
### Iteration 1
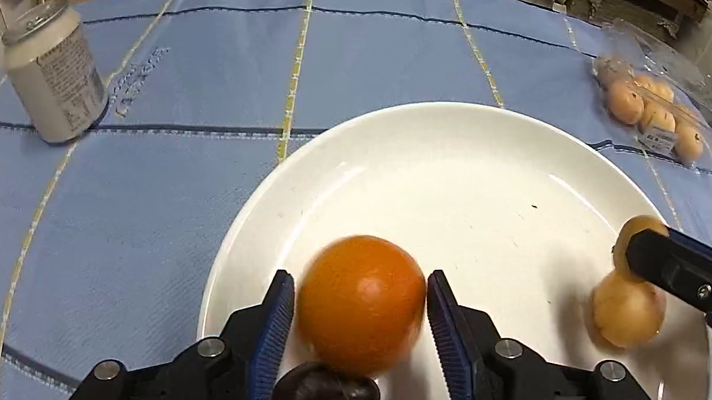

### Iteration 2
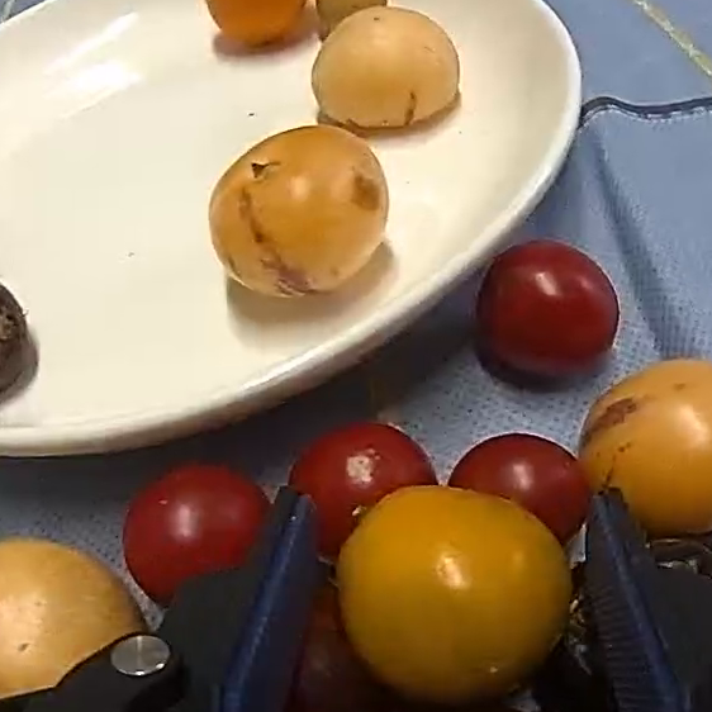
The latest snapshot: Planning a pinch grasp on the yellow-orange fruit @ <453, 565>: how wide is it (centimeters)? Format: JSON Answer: {"answer_cm": 3.6}
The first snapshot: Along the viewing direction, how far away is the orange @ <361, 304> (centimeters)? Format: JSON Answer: {"answer_cm": 10.3}
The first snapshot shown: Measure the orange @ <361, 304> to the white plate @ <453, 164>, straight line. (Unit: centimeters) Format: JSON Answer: {"answer_cm": 11.9}
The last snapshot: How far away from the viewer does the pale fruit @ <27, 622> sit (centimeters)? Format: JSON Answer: {"answer_cm": 11.3}
